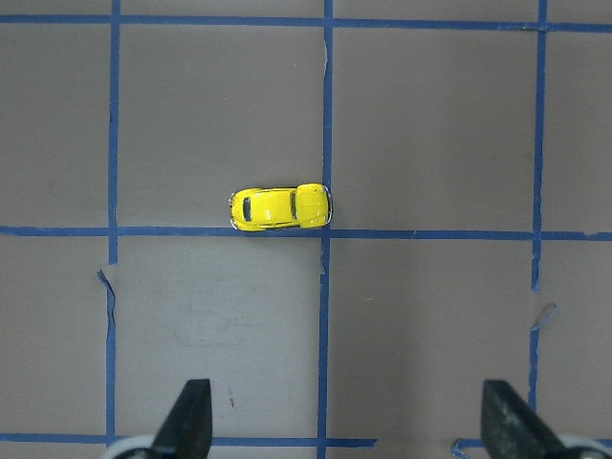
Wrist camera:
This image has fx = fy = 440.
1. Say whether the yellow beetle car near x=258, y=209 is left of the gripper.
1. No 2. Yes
2. Yes
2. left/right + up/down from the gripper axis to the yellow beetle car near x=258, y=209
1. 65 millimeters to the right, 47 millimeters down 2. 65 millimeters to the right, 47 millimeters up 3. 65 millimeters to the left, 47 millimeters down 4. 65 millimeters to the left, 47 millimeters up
4. 65 millimeters to the left, 47 millimeters up
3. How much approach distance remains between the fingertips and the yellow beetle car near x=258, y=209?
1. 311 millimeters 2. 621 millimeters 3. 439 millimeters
1. 311 millimeters
